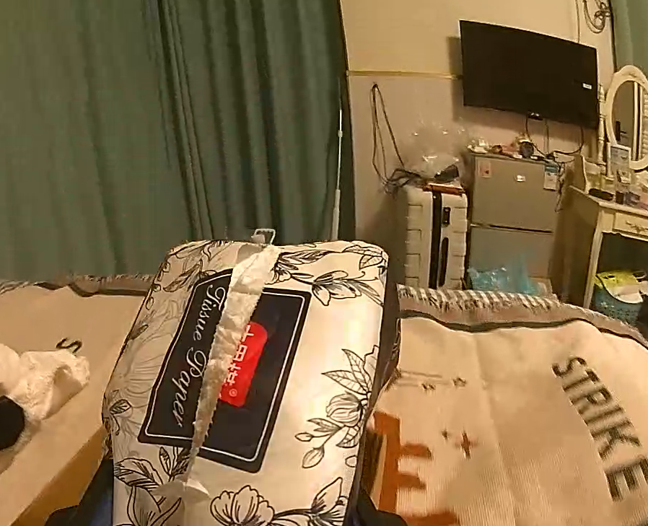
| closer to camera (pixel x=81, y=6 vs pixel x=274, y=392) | Pixel x=274, y=392 |
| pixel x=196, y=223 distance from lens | 2.3 meters |
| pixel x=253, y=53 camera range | 2.1 meters |
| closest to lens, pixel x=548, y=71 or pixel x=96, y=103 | Pixel x=96, y=103 |
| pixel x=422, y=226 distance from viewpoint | 1.8 meters |
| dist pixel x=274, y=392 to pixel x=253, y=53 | 2.3 meters |
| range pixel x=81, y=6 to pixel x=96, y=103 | 0.4 meters |
